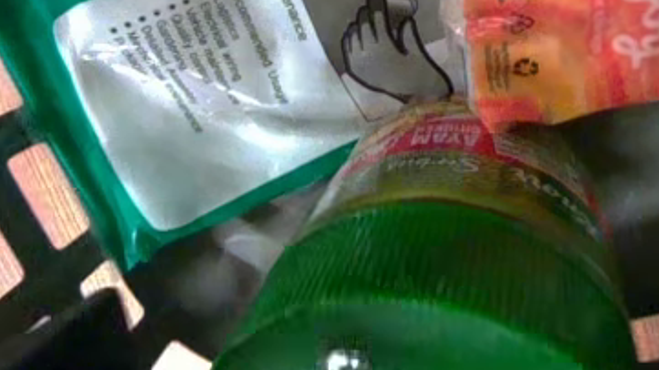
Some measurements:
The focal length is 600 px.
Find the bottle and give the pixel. (422,308)
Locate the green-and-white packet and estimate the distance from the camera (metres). (183,92), 0.145 m
